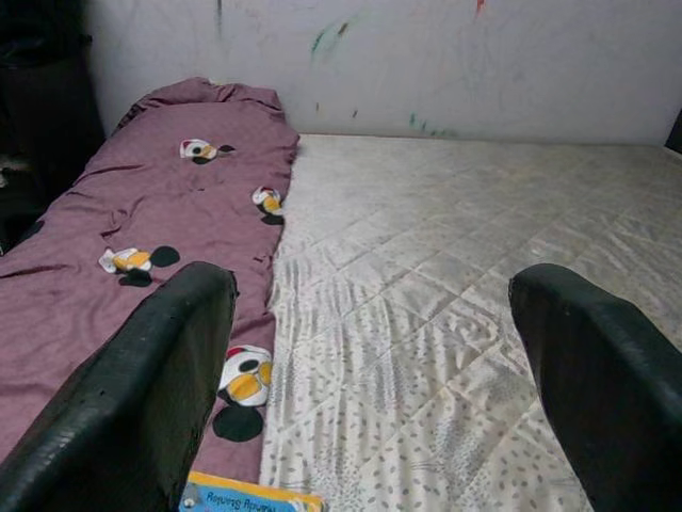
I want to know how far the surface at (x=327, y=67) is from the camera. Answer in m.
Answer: About 1.2 m.
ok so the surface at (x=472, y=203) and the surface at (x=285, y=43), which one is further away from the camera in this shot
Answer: The surface at (x=285, y=43).
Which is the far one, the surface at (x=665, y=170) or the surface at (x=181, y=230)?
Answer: The surface at (x=665, y=170).
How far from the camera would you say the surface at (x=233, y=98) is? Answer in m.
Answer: About 1.2 m.
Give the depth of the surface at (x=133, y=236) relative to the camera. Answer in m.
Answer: About 0.8 m.
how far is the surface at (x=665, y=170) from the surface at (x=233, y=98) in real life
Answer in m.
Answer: About 1.2 m.
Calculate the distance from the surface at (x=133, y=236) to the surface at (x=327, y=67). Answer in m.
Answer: About 0.8 m.
